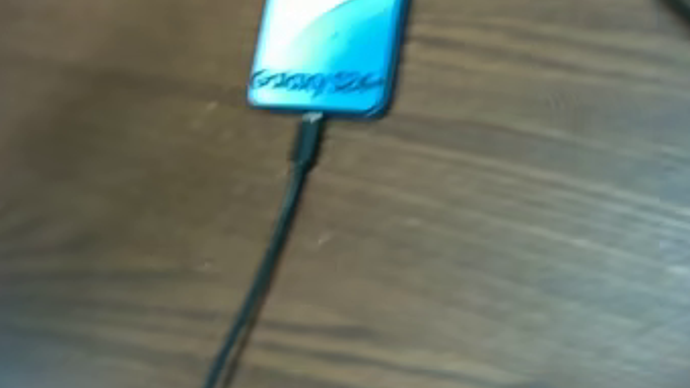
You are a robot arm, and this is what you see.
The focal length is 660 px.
Input: Give an estimate of the distance between the spot at pixel [502, 279] and the spot at pixel [252, 281]. I need it in centimeters.
Output: roughly 11.9 cm
Input: Let me know whether the spot at pixel [252, 281] is farther from the camera than 20 cm.
Output: yep
Input: Tell me which of the spot at pixel [120, 246] and the spot at pixel [277, 82] is more distant from the lens.
Output: the spot at pixel [120, 246]
Input: How far apart, point to point, are the spot at pixel [281, 196] and the spot at pixel [277, 82]? I need it in centimeters.
Output: roughly 5.3 cm
Input: At what distance from the camera does the spot at pixel [502, 279] appear? I need it in centimeters.
Output: roughly 24.8 cm
Input: Hey, which is nearer the camera, the spot at pixel [498, 100] or the spot at pixel [281, 196]?
Output: the spot at pixel [498, 100]
Input: How far off is the spot at pixel [544, 210] from whoever took this picture? I need it in centimeters.
Output: roughly 24.4 cm
